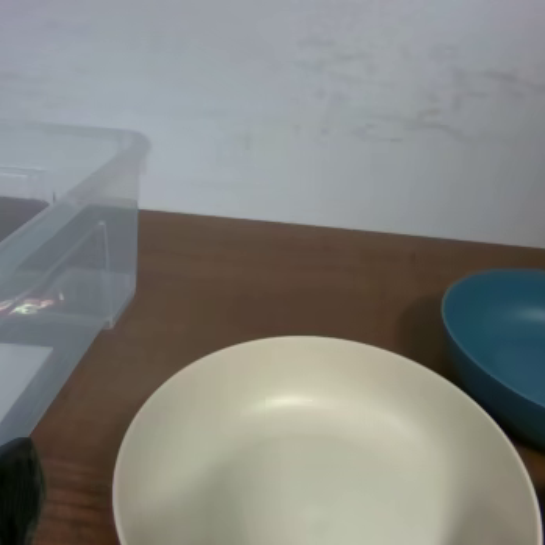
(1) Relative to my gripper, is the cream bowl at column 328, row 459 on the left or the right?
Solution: Right.
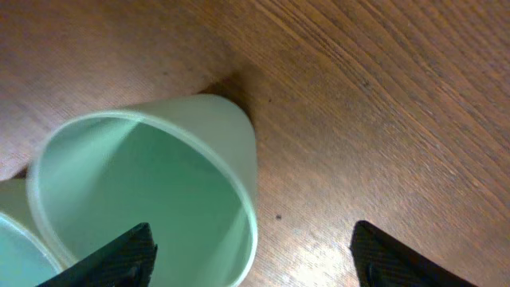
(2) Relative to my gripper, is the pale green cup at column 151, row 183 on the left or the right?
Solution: Left.
